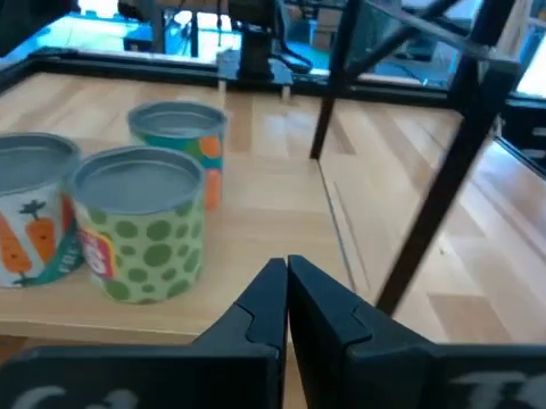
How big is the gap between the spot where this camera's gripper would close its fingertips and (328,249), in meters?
0.144

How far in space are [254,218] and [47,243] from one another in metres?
0.134

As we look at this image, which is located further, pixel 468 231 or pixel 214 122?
pixel 468 231

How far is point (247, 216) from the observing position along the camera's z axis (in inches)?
10.51

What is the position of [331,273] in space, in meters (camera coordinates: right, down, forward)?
(0.036, 0.043, 0.231)

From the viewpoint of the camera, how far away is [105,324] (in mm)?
176

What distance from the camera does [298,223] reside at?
26.8 cm

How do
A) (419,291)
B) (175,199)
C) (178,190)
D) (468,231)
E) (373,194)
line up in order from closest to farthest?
(175,199), (178,190), (419,291), (468,231), (373,194)

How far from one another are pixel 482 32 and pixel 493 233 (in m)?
0.413

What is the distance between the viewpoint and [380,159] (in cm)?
47.0

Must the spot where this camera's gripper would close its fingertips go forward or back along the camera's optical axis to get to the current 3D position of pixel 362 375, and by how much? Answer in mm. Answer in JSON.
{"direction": "back", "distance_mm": 56}

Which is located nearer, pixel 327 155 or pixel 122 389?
pixel 122 389

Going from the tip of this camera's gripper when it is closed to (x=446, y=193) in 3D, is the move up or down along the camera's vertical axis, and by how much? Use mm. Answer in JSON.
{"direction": "up", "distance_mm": 24}

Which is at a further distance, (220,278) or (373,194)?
(373,194)

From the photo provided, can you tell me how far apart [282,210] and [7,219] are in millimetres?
175

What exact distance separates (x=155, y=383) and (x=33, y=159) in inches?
7.99

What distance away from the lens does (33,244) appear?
17.3 cm

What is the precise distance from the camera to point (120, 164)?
201 mm

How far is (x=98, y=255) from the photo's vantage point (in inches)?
6.78

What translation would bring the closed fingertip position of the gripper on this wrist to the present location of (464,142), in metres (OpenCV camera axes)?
(0.058, -0.040, 0.013)

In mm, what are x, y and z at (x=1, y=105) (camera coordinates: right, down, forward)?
(-355, -130, 458)

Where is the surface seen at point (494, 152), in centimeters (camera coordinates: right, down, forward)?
(31.1, -7.3, 53.6)

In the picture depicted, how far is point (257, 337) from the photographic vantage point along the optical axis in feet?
0.197

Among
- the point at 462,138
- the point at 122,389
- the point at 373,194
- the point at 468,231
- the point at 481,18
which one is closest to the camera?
the point at 122,389

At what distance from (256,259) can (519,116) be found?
66.6cm

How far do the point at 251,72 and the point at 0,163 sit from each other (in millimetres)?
492

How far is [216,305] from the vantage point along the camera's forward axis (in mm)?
199
